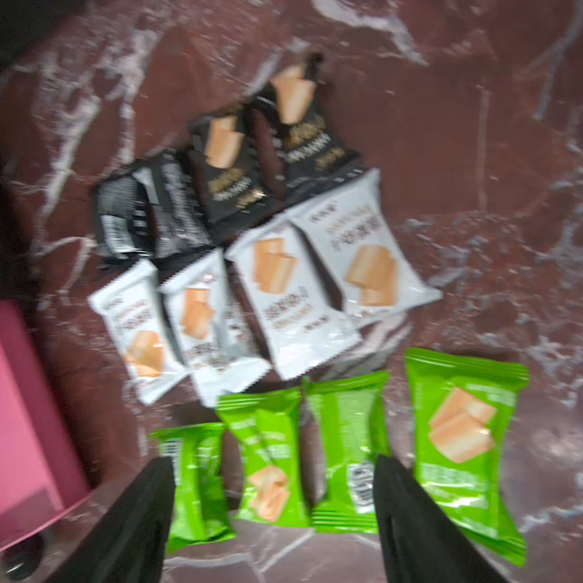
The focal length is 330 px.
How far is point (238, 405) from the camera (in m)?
0.204
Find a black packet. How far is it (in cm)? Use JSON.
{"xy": [323, 164], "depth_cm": 18.3}
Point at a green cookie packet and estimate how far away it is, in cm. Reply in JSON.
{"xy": [261, 418], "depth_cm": 19.6}
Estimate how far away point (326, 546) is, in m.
0.201
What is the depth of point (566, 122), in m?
0.162
